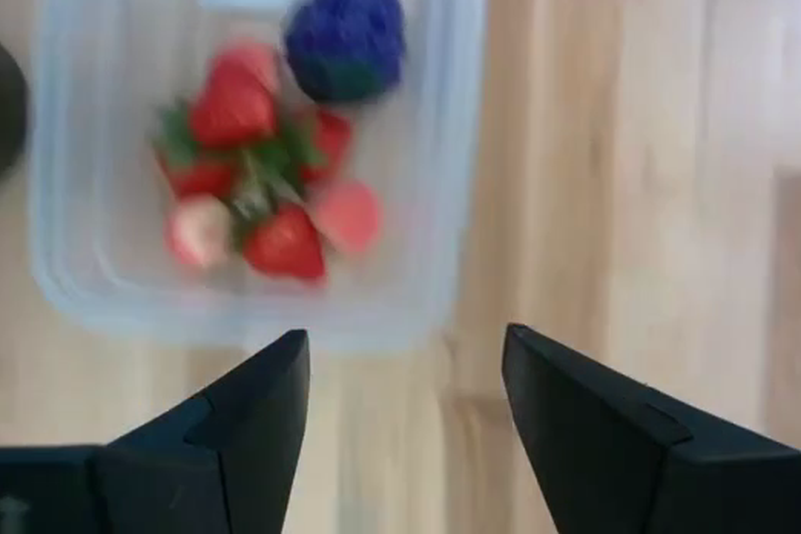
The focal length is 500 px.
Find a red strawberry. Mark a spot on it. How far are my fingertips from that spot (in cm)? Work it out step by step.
Where the fingertips would meet: pixel (404, 349), depth ≈ 11.0 cm
Red strawberry: pixel (283, 247), depth ≈ 19.6 cm
Ahead = object depth - fingertip depth = 19.6 - 11.0 = 8.6 cm
Right of the fingertips ≈ -4.0 cm
Down from the fingertips ≈ -2.5 cm
Total distance = √(ahead² + right² + down²) = √(8.6² + (-4.0)² + (-2.5)²) = 9.8 cm
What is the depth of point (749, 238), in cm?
25.1
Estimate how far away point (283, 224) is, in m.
0.19
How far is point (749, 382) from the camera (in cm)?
25.5
